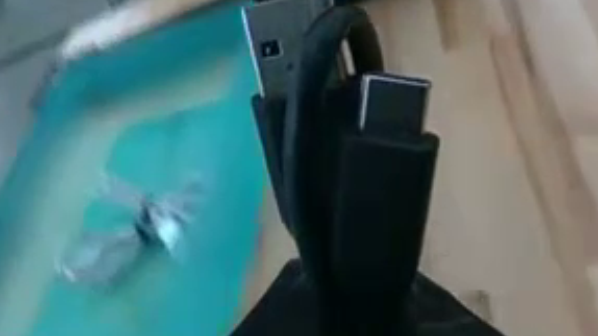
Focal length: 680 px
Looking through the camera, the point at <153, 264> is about 0.43 meters away.
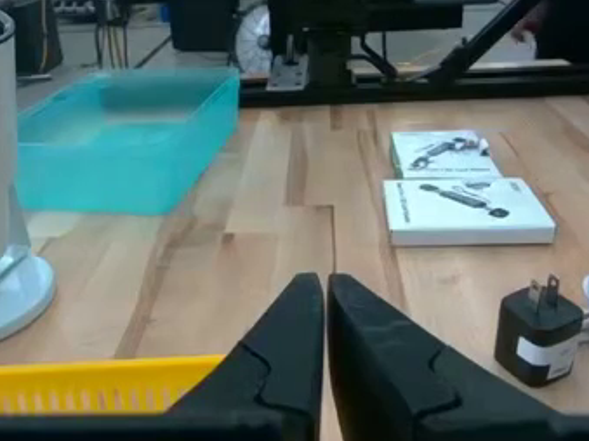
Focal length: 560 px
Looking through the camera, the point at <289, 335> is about 0.08 meters away.
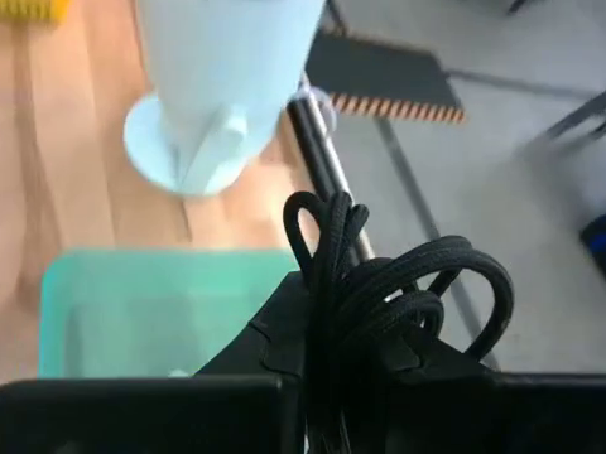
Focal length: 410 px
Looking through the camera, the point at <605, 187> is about 2.64 meters away.
